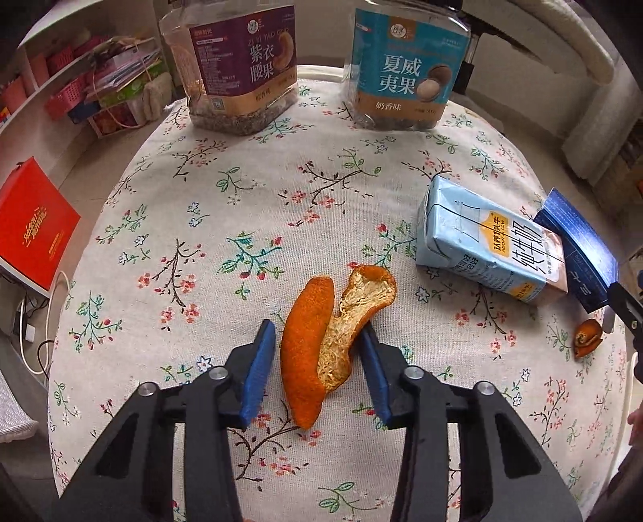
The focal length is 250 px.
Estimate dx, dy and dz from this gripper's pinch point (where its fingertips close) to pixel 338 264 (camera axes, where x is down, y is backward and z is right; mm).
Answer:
(-36, -11, 13)

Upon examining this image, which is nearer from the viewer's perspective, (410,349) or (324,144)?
(410,349)

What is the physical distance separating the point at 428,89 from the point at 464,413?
9.13 inches

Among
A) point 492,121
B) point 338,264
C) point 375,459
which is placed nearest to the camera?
point 375,459

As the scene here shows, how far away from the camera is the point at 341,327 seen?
0.359 feet

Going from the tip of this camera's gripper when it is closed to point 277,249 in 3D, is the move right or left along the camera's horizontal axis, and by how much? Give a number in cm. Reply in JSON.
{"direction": "left", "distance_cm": 2.3}

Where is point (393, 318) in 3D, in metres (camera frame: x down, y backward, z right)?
(0.029, -0.128, 0.042)

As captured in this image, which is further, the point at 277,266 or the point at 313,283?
the point at 277,266

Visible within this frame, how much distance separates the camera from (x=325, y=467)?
92 millimetres

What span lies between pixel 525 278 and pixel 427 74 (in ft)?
0.573

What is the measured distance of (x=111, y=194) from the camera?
175mm

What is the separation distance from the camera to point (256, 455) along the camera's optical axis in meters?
0.094

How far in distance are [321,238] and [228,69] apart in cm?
15.0

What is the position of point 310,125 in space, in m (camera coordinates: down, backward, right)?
(-0.127, -0.199, -0.006)

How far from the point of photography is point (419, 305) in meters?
0.132

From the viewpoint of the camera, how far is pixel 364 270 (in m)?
0.129

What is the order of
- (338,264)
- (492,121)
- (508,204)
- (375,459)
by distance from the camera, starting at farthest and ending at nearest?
(492,121), (508,204), (338,264), (375,459)

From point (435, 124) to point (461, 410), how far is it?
0.250 m

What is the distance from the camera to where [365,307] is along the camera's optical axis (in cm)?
11.5

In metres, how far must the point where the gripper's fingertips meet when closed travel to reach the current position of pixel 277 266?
0.042

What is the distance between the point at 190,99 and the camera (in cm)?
18.0

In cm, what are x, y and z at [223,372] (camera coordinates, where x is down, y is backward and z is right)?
(3.7, -7.6, -3.2)

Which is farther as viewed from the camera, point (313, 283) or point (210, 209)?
point (210, 209)

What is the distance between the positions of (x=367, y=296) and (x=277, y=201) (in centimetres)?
8.8

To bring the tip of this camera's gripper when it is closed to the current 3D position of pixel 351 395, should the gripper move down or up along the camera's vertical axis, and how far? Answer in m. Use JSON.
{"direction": "down", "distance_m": 0.029}

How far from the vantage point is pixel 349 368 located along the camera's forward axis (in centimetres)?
10.4

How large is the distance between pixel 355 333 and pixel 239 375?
0.055 metres
